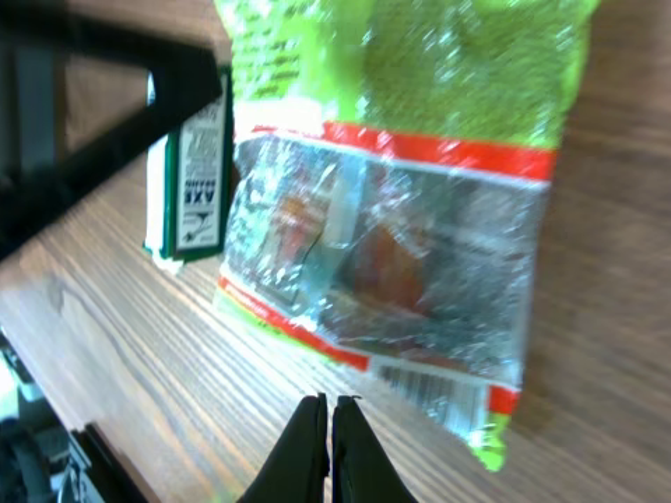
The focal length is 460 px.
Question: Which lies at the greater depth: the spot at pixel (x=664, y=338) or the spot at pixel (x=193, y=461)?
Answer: the spot at pixel (x=193, y=461)

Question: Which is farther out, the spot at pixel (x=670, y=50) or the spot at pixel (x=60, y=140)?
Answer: the spot at pixel (x=60, y=140)

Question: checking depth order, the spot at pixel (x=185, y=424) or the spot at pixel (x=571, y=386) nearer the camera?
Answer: the spot at pixel (x=571, y=386)

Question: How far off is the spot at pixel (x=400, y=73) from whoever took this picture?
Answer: 0.127m

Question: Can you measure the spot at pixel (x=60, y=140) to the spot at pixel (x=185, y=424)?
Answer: 0.251m

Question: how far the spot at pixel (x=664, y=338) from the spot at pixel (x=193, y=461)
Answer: 0.288m

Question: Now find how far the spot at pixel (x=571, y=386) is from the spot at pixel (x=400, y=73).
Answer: 0.107m

